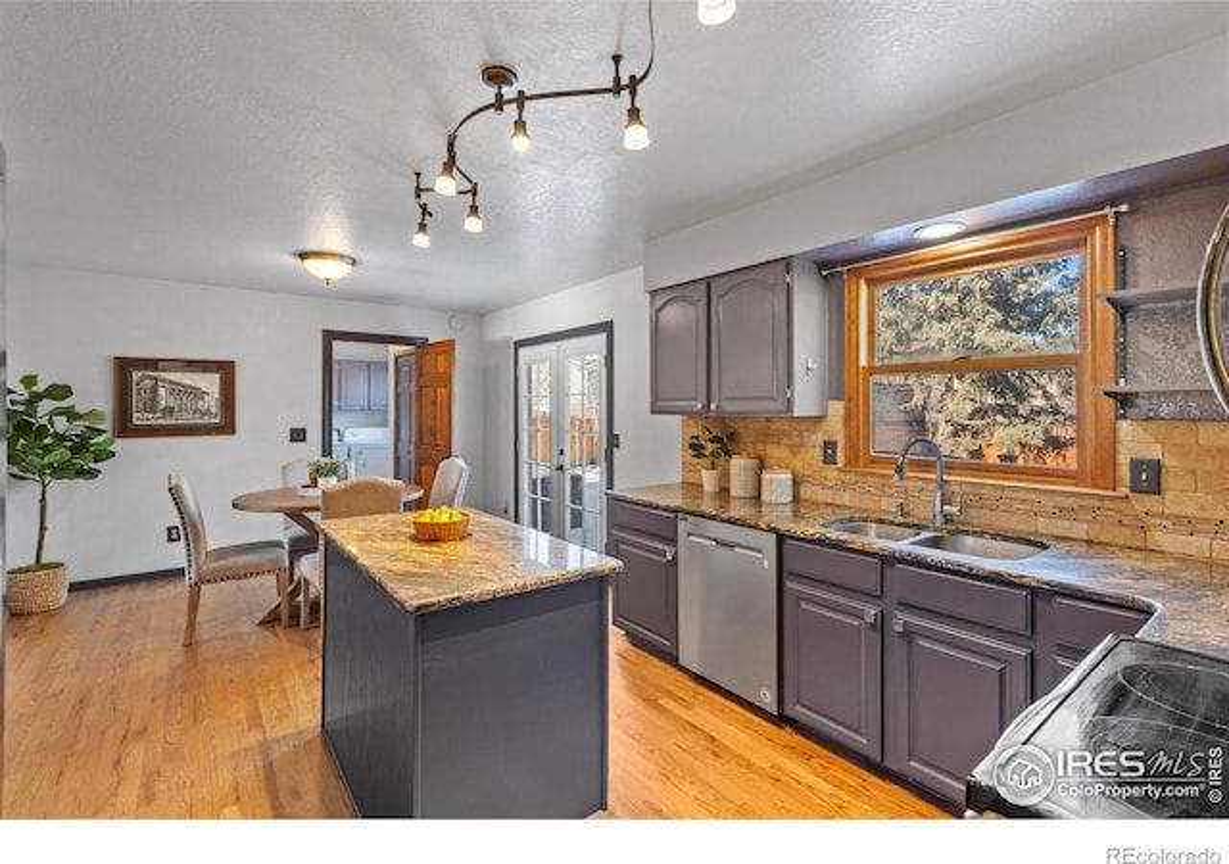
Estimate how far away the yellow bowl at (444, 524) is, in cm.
214.3
